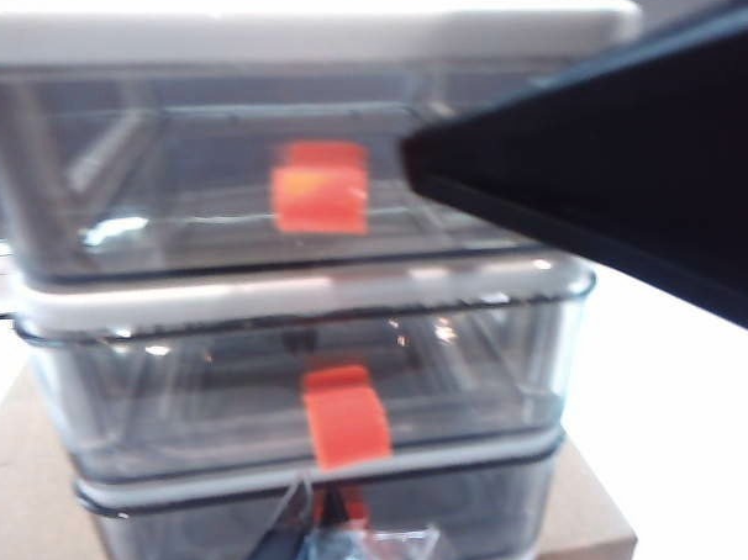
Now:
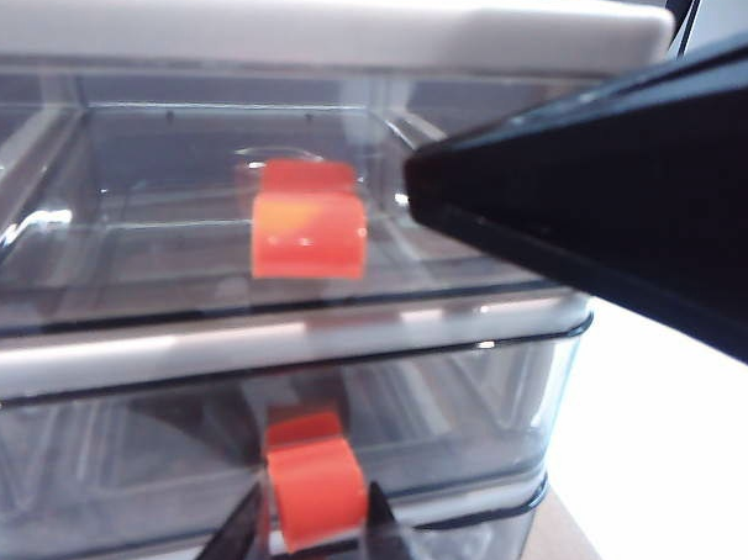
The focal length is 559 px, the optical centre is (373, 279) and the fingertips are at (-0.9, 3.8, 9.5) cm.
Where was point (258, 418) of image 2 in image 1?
[300, 367]
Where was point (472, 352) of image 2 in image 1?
[492, 317]
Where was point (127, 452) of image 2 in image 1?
[199, 393]
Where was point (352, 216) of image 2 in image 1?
[357, 181]
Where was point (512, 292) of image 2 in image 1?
[513, 255]
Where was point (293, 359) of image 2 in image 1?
[322, 308]
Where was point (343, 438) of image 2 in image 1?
[371, 385]
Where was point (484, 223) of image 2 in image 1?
[467, 191]
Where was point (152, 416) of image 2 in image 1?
[218, 364]
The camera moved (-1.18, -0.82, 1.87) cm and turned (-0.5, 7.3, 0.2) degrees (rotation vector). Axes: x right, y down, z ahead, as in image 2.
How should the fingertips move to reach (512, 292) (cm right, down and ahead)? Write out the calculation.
Match in image 1: (513, 255)
Lens distortion: small
With the camera's turn undone = (513, 255) rotated by (0.5, -7.3, -0.2) degrees = (439, 250)
Parallax in x = 439 − 512 = -73 px
Pixels from centre = 439 − 373 = 66 px
Depth = (focal length × move right − pixels from centre × move ahead) / parallax = (559 × (-1.18) − 66 × 1.87) / (-73) = (-659.62 − 123.42) / (-73) = -783.04 / (-73) = 10.7 cm
Right of the camera = (x − centre x) × depth / focal length = (512 − 373) × 10.7 / 559 = 2.7 cm
Down from the camera = (y − centre y) × depth / focal length = (292 − 279) × 10.7 / 559 = 0.2 cm
Offset = (right, down, depth) − fingertips = (2.7, 0.2, 10.7) − (-0.9, 3.8, 9.5) = (3.6, -3.6, 1.2) cm
Between the fingers? no
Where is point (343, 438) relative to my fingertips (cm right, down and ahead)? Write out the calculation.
Match in image 1: (371, 385)
Lens distortion: small
With the camera's turn undone = (371, 385) rotated by (0.5, -7.3, -0.2) degrees = (300, 381)
Parallax in y = 381 − 438 = -57 px
Pixels from centre = 381 − 279 = 102 px
Depth = (focal length × move down − pixels from centre × move ahead) / parallax = (559 × (-0.82) − 102 × 1.87) / (-57) = (-458.38 − 190.74) / (-57) = -649.12 / (-57) = 11.4 cm
Right of the camera = (x − centre x) × depth / focal length = (343 − 373) × 11.4 / 559 = -0.6 cm
Down from the camera = (y − centre y) × depth / focal length = (438 − 279) × 11.4 / 559 = 3.2 cm
Offset = (right, down, depth) − fingertips = (-0.6, 3.2, 11.4) − (-0.9, 3.8, 9.5) = (0.3, -0.6, 1.9) cm
Between the fingers? no
